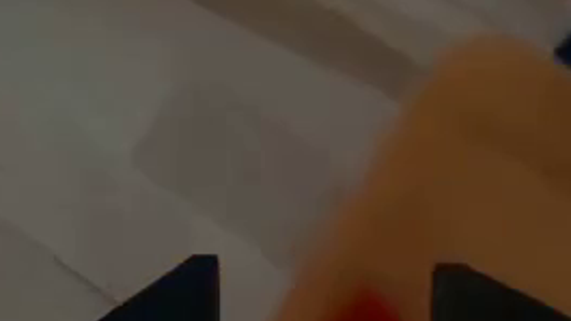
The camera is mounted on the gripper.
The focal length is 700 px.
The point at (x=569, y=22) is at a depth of 0.265 m.
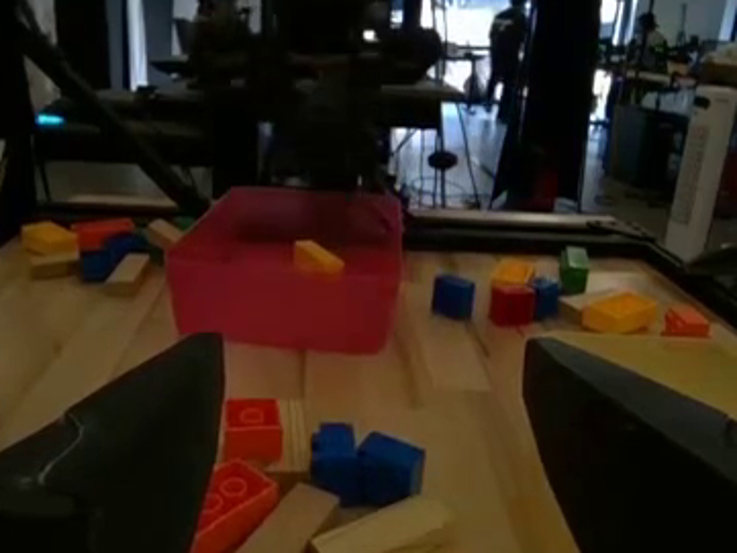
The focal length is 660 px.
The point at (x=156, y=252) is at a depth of 0.671 m.
